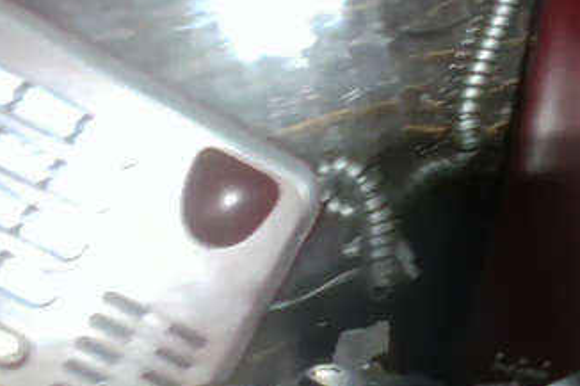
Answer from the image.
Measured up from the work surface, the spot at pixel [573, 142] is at 3.2 cm.
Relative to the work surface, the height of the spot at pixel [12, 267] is 4.1 cm.
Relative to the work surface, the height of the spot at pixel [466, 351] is 3.0 cm.
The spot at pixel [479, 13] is 0.0 cm above the work surface.
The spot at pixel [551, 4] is 2.2 cm above the work surface.
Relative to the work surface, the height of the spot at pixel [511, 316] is 3.3 cm.
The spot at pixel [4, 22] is 2.7 cm above the work surface.
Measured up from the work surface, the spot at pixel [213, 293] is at 3.5 cm.
